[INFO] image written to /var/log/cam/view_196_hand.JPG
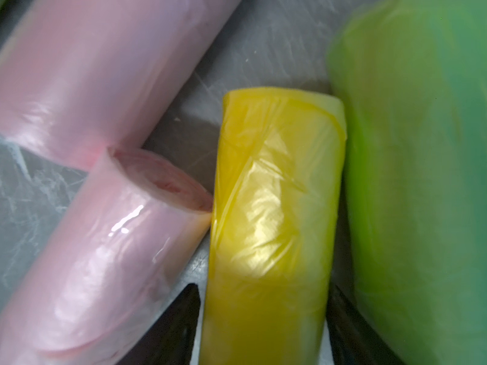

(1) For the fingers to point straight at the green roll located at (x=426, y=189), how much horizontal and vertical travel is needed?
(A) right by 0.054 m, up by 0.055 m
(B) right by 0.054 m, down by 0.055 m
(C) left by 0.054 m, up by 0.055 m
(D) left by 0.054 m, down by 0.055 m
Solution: A
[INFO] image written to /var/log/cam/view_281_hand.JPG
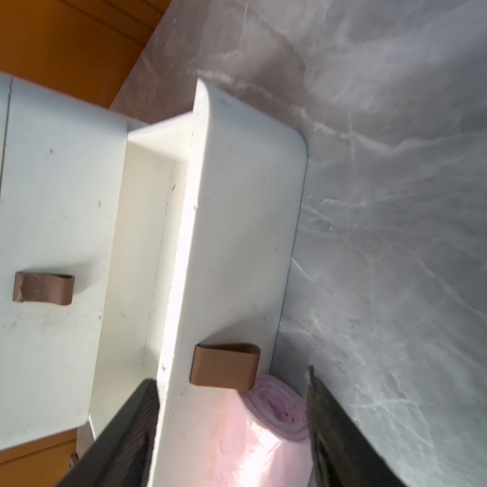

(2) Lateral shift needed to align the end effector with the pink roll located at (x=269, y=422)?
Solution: Right by 0.019 m.
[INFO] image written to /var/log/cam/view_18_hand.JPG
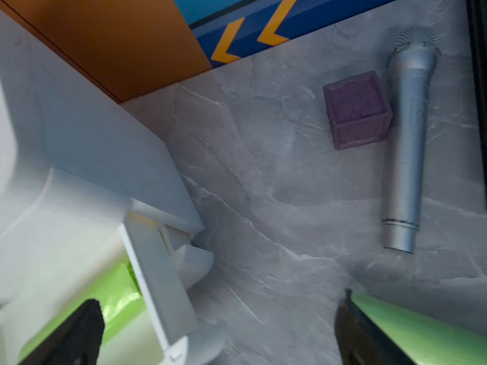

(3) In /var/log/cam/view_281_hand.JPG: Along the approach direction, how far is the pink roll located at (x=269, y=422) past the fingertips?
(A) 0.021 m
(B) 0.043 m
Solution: A
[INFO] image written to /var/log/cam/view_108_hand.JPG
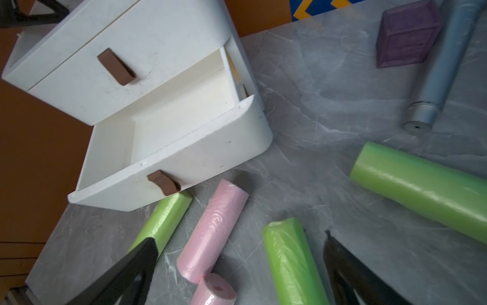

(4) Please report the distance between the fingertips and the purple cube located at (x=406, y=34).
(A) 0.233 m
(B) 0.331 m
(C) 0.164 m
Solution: B
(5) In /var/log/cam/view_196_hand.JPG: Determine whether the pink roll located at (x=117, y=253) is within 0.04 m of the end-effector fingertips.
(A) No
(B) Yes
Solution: A
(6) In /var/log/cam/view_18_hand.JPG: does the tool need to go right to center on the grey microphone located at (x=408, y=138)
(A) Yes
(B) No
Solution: A
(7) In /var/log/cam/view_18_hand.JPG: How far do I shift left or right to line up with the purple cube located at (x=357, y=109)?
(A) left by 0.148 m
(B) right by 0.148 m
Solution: B
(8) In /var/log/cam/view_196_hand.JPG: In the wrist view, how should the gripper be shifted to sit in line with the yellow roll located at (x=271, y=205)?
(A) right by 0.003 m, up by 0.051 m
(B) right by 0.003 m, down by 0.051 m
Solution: A
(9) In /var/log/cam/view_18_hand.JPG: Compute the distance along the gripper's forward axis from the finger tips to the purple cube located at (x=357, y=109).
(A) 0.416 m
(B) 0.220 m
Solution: B
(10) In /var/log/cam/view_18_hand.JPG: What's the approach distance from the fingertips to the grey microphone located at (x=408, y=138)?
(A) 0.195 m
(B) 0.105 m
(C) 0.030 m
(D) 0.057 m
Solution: A
